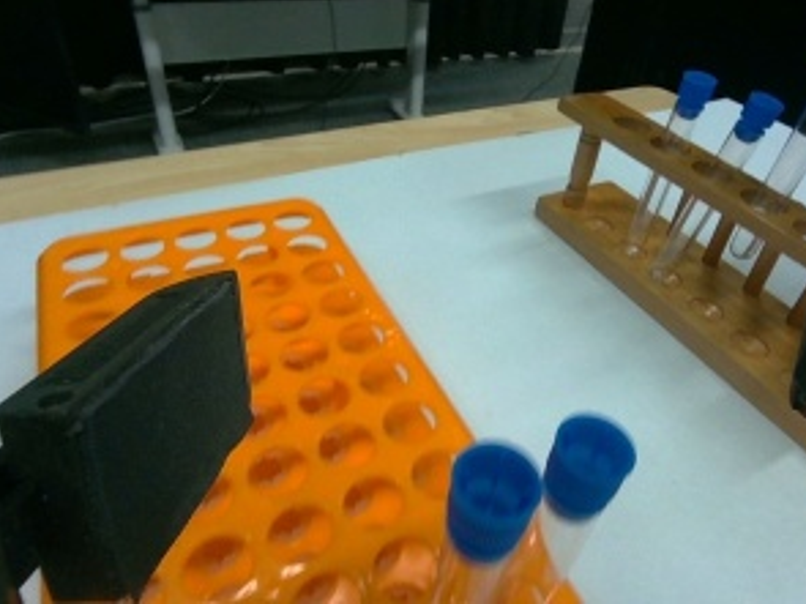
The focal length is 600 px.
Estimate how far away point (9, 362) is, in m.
0.263
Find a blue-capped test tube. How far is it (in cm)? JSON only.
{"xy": [695, 91], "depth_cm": 29.0}
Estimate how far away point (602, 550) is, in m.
0.225
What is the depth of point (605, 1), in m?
1.490
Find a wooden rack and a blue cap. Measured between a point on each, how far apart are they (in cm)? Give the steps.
Wooden rack: at (711, 302), depth ~ 33.2 cm
Blue cap: at (591, 455), depth ~ 11.8 cm
Difference in the image plane ~ 11.5 cm
Depth difference = 33.2 - 11.8 = 21.4 cm
Straight-line distance = sqrt(difference in the image plane**2 + depth difference**2) = sqrt(11.5**2 + 21.4**2) = 24.3 cm
